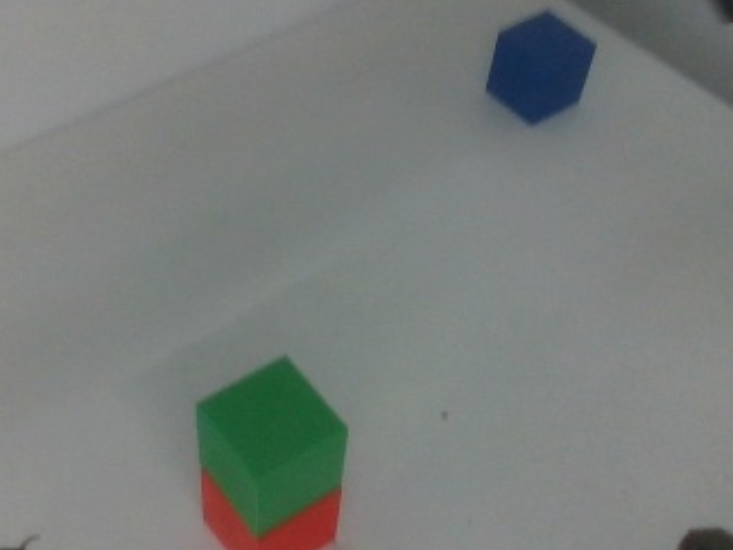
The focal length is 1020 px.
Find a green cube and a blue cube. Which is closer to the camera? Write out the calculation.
Green cube: at (270, 431), depth ≈ 45.2 cm
Blue cube: at (541, 48), depth ≈ 72.1 cm
Compare the depths: 45.2 < 72.1
Answer: green cube
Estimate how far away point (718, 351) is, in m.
0.634
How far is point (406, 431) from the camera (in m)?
0.585
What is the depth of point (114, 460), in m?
0.571
